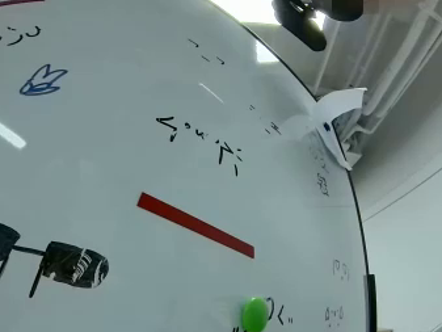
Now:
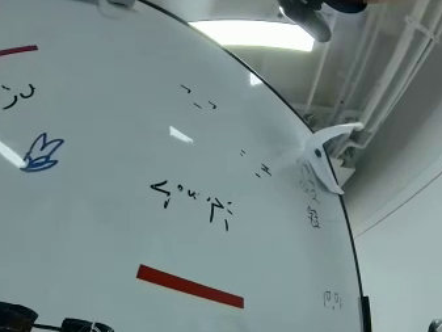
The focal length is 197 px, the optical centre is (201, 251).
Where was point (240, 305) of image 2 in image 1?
[250, 254]
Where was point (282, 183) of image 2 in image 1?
[292, 145]
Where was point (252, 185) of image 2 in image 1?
[262, 139]
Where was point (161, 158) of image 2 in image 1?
[167, 95]
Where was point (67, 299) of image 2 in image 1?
[55, 222]
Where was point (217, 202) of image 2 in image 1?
[226, 146]
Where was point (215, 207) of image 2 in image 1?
[224, 151]
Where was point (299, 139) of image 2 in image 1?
[308, 109]
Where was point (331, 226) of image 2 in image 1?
[339, 198]
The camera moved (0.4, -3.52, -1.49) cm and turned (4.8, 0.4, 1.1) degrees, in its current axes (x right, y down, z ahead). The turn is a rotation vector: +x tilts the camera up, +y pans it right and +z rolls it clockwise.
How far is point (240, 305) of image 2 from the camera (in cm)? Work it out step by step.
In image 1: (250, 254)
Lens distortion: small
Corrected for the turn = (250, 254) rotated by (-4.8, -0.4, -1.1) degrees = (249, 270)
Disparity in y = 270 - 305 = -35 px
Pixels from centre = 270 - 251 = 19 px
Depth = (focal length * move down - pixels from centre * move ahead) / disparity = (197 * (-3.52) - 19 * (-1.49)) / (-35) = (-693.44 - (-28.31)) / (-35) = -665.13 / (-35) = 19.0 cm
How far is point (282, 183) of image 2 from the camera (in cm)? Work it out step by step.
In image 1: (292, 145)
Lens distortion: too large to triangulate
Estimated depth ≈ 30.5 cm
